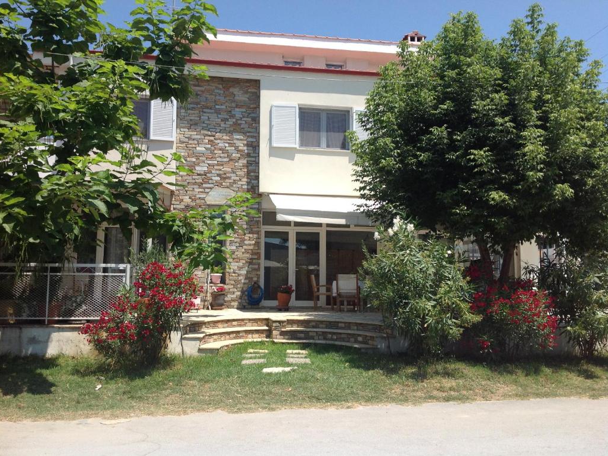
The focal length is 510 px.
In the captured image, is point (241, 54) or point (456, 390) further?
point (241, 54)

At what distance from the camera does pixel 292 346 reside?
35.5ft

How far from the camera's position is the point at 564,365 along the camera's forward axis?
32.4ft

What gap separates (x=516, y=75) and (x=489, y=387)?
223 inches

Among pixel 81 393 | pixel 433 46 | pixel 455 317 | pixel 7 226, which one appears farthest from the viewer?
pixel 433 46

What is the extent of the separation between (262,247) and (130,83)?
7.41m

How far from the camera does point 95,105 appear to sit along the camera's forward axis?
7703 mm

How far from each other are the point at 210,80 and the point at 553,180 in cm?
949

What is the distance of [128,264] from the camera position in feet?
31.9

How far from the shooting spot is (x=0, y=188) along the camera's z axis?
296 inches

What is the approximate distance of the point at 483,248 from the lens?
10.9 metres

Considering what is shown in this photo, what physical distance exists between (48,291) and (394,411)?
6736 millimetres

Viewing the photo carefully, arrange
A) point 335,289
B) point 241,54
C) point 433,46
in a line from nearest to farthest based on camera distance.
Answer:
point 433,46 < point 335,289 < point 241,54

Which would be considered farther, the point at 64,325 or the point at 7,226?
the point at 64,325

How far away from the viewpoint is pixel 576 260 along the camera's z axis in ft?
33.7

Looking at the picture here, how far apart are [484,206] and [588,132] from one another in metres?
2.31

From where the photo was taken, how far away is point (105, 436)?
20.0 ft

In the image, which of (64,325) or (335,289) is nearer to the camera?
(64,325)

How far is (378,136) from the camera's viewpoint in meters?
11.2

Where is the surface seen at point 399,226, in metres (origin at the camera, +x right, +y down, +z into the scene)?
(1.76, -0.03, 9.47)

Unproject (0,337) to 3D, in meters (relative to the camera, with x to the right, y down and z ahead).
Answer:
(-5.66, 2.05, 9.52)

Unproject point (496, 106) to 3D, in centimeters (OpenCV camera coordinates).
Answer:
(353, -221, 934)

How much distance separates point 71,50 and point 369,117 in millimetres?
6204
